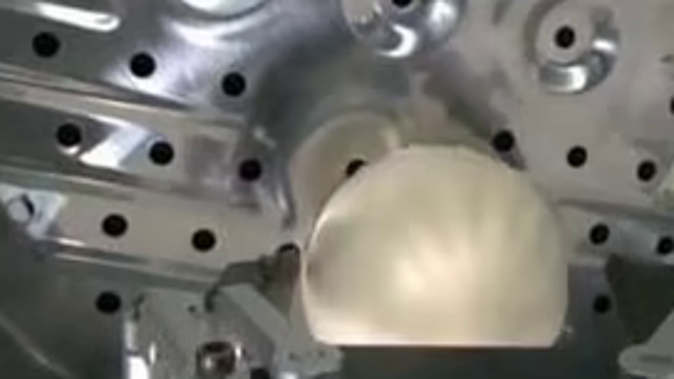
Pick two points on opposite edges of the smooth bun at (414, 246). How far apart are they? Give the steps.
True size ≈ 7.7 cm
Endpoints: (306, 246), (568, 246)
Size in pixels = 568 - 306 = 262 px
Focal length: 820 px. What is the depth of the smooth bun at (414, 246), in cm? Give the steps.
Distance from the camera = focal length * true size / size in pixels = 820 * 7.7 / 262 = 24.1 cm
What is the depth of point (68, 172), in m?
0.22
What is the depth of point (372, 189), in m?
0.24
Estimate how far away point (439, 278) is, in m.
0.23
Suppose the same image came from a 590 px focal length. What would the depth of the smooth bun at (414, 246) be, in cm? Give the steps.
Distance from the camera = focal length * true size / size in pixels = 590 * 7.7 / 262 = 17.3 cm
